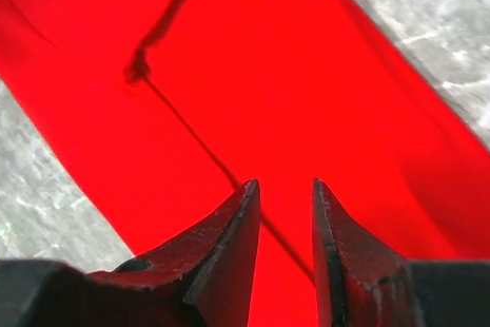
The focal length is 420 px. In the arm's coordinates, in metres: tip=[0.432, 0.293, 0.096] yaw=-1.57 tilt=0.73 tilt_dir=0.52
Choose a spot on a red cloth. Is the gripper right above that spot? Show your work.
Red cloth: at (292, 93)
Spot straight below the gripper: (348, 142)
Offset right in the picture ~ -0.031 m
Offset up in the picture ~ 0.024 m
Picture right, in the arm's axes = (cos(yaw), sin(yaw)) = (cos(-1.57), sin(-1.57)) = (0.001, -1.000)
Picture up, in the arm's axes = (-sin(yaw), cos(yaw)) = (1.000, 0.001)
Move = offset right * picture right + offset up * picture up = -0.031 * (0.001, -1.000) + 0.024 * (1.000, 0.001) = (0.024, 0.031) m
Target = tip + move = (0.432, 0.293) + (0.024, 0.031) = (0.456, 0.324) m
Length of the move = sqrt(0.024**2 + 0.031**2) = 0.039 m
Lined up (within 0.02 m)? 0.039 >= 0.02, so no
